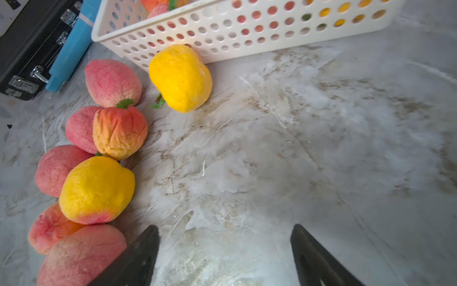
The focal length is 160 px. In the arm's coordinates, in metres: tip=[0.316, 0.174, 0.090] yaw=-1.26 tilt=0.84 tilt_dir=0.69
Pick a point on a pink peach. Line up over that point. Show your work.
Pink peach: at (64, 157)
Going straight down, the gripper lands at: (254, 218)
Offset right in the picture ~ -0.234 m
Offset up in the picture ~ 0.064 m
Picture right, in the arm's axes = (cos(yaw), sin(yaw)) = (cos(-1.26), sin(-1.26)) = (0.306, -0.952)
Picture up, in the arm's axes = (-sin(yaw), cos(yaw)) = (0.952, 0.306)
Move = offset right * picture right + offset up * picture up = -0.234 * (0.306, -0.952) + 0.064 * (0.952, 0.306) = (-0.011, 0.242) m
New position = tip + move = (0.316, 0.174) + (-0.011, 0.242) = (0.305, 0.416) m
Distance to move = sqrt((-0.011)**2 + 0.242**2) = 0.242 m
Lined up before the move (within 0.02 m)? 0.242 >= 0.02, so no
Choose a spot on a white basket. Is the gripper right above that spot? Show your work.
White basket: at (226, 31)
Going straight down, the gripper lands at: (254, 218)
Offset right in the picture ~ -0.010 m
Offset up in the picture ~ 0.176 m
Picture right, in the arm's axes = (cos(yaw), sin(yaw)) = (cos(-1.26), sin(-1.26)) = (0.306, -0.952)
Picture up, in the arm's axes = (-sin(yaw), cos(yaw)) = (0.952, 0.306)
Move = offset right * picture right + offset up * picture up = -0.010 * (0.306, -0.952) + 0.176 * (0.952, 0.306) = (0.164, 0.063) m
New position = tip + move = (0.316, 0.174) + (0.164, 0.063) = (0.480, 0.237) m
Distance to move = sqrt(0.164**2 + 0.063**2) = 0.176 m
Lined up (within 0.02 m)? 0.176 >= 0.02, so no
